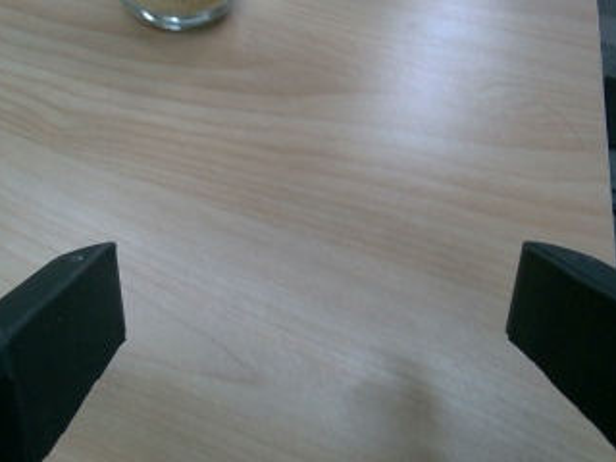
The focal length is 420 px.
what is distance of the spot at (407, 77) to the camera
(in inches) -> 8 inches, roughly.
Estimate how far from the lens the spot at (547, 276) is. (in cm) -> The spot at (547, 276) sits about 8 centimetres away.
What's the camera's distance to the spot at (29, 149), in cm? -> 15 centimetres or so.
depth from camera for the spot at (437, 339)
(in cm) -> The camera is 13 centimetres from the spot at (437, 339).
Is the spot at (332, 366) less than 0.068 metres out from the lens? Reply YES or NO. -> NO.
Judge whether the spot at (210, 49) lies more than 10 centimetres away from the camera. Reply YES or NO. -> YES.
